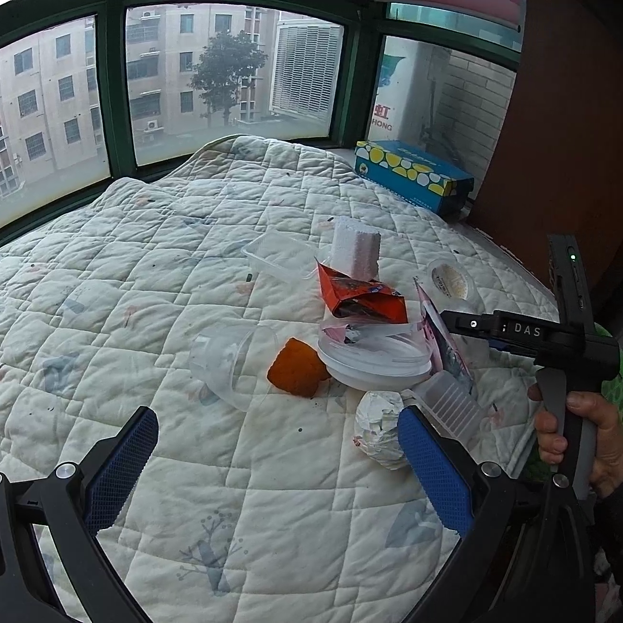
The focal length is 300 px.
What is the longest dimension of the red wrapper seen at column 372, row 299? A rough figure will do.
About 88mm.
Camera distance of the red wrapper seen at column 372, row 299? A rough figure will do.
About 264mm.
